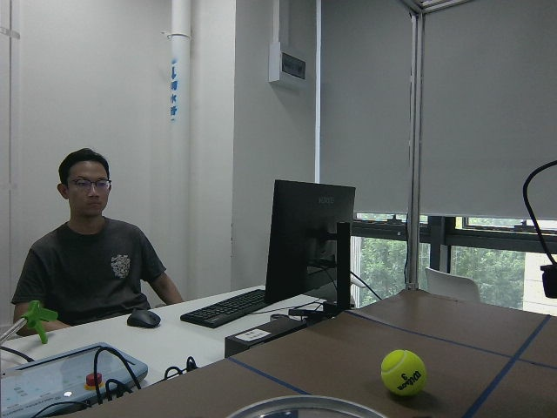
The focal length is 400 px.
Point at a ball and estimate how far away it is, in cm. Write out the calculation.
Location: (403, 367)
Edge pixels: (381, 372), (426, 372)
Size in the image = 426 - 381 = 45 px
Actual size ~ 6.6 cm
Distance = focal length * actual size / size in the image = 400 * 6.6 / 45 = 58.7 cm
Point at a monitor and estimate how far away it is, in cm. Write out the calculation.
Location: (306, 247)
Edge pixels: (307, 292), (314, 183)
Size in the image = sqrt((314 - 307)**2 + (292 - 183)**2) = 109 px
Actual size ~ 31.7 cm
Distance = focal length * actual size / size in the image = 400 * 31.7 / 109 = 116.3 cm
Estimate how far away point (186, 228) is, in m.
2.57
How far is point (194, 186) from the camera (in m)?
2.56
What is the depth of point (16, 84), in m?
1.95
